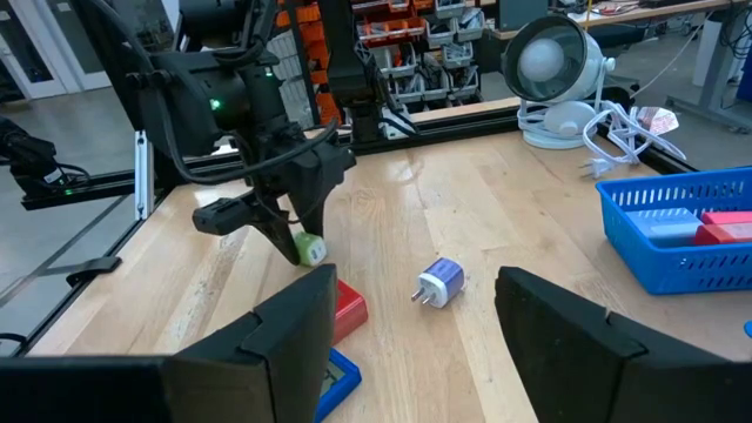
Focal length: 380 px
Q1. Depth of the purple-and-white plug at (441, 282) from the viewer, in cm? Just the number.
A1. 33.0

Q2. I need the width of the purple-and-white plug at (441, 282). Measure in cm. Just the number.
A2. 4.3

